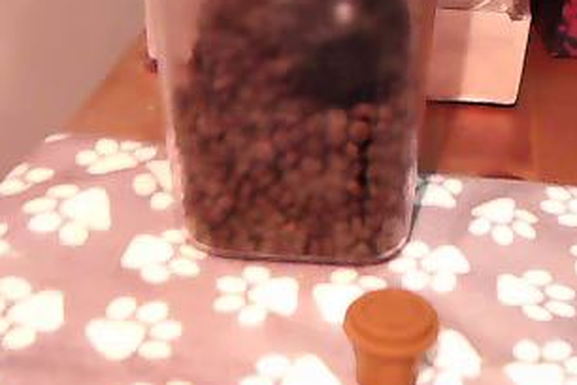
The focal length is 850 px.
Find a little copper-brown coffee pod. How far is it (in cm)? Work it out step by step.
Pixel: (393, 325)
Opposite edges: (343, 323), (421, 358)
Size in the image = sqrt((421 - 343)^2 + (358 - 323)^2) = 85 px
Actual size ≈ 2.7 cm
Depth = focal length * actual size / size in the image = 850 * 2.7 / 85 = 27.0 cm
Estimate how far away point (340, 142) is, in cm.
30.9
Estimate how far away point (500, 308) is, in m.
0.33
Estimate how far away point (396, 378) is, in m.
0.28
